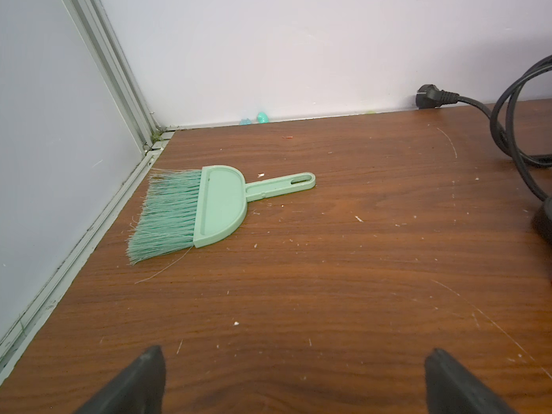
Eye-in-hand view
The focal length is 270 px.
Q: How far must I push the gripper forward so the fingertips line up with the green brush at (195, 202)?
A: ~0.189 meters
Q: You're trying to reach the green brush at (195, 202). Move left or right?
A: left
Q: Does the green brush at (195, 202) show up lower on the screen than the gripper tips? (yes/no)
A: no
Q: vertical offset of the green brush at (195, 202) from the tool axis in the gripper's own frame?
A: down: 0.050 meters
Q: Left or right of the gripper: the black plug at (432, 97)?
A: right
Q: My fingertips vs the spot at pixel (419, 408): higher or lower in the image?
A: higher
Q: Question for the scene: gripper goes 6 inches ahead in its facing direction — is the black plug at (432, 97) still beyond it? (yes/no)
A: yes
